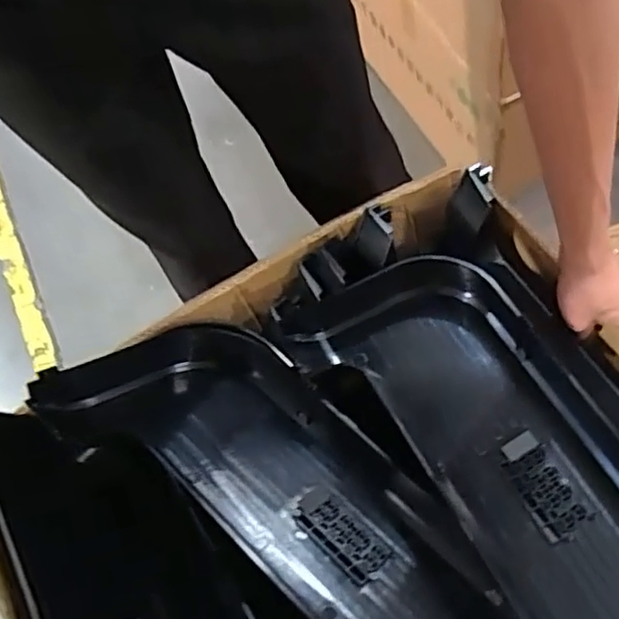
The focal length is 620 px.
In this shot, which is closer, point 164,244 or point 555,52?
point 555,52

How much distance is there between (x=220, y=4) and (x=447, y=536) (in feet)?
1.630

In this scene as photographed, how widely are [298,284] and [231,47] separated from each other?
215 millimetres

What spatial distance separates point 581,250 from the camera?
1.564ft

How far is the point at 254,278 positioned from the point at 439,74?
721 mm

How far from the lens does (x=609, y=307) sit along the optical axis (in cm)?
51.0

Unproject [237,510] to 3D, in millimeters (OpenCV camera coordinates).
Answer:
(-57, 164, 501)

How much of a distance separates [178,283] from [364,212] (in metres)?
0.317

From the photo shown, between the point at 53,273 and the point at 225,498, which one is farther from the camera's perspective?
the point at 53,273

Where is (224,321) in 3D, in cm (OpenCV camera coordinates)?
(-7.8, 1.8, 64.9)

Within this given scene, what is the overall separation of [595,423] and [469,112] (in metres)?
0.758

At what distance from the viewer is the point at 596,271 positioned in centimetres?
49.5

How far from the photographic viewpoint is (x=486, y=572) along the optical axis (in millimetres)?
465

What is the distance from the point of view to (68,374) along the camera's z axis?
53.8 centimetres

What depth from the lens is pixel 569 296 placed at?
523 millimetres

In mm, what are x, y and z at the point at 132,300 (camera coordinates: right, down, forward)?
(-318, -2, 1288)

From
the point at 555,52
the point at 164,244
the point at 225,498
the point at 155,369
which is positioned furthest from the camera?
the point at 164,244

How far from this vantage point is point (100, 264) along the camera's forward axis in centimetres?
133.0

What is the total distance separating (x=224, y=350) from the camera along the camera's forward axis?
0.620 meters

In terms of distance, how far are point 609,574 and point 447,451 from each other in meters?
0.161

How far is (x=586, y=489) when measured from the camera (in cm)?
44.7

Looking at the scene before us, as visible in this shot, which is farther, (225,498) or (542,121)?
(225,498)

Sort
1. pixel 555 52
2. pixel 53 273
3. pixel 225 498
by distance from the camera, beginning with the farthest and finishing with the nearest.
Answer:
1. pixel 53 273
2. pixel 225 498
3. pixel 555 52
